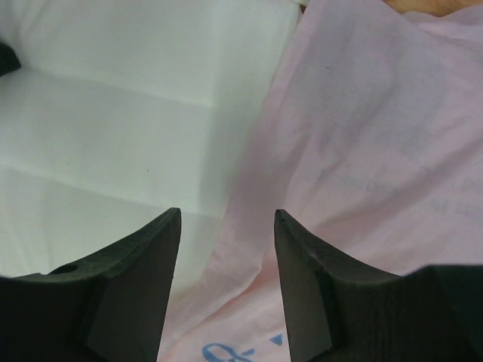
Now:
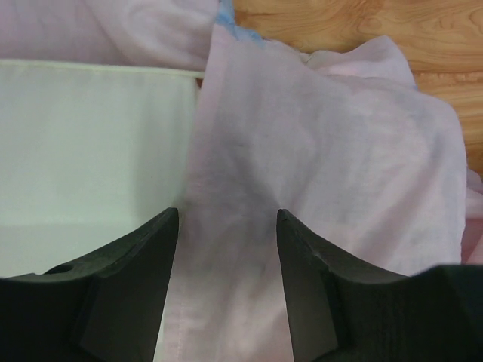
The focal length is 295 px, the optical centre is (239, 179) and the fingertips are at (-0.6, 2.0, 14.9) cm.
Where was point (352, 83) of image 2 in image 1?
[439, 38]
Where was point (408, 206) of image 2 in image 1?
[466, 154]
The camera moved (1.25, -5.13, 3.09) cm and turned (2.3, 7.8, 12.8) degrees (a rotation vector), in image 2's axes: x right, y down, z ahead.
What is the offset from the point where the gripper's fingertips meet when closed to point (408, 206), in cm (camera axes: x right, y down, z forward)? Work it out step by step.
In image 1: (466, 154)
Lens distortion: small
Corrected for the turn = (466, 154) rotated by (-2.3, -7.8, -12.8) degrees = (399, 126)
Disparity in y = 126 - 206 = -80 px
Pixels from centre = 126 - 179 = -53 px
Depth = (focal length * move down - pixels from centre * move ahead) / disparity = (295 * (-5.13) - (-53) * 3.09) / (-80) = (-1513.35 - (-163.77)) / (-80) = -1349.58 / (-80) = 16.9 cm
Right of the camera = (x - centre x) * depth / focal length = (408 - 239) * 16.9 / 295 = 9.7 cm
Down from the camera = (y - centre y) * depth / focal length = (206 - 179) * 16.9 / 295 = 1.5 cm
From the fingertips = (right, down, depth) - fingertips = (9.7, 1.5, 16.9) - (-0.6, 2.0, 14.9) = (10.3, -0.5, 2.0) cm
Between the fingers? no
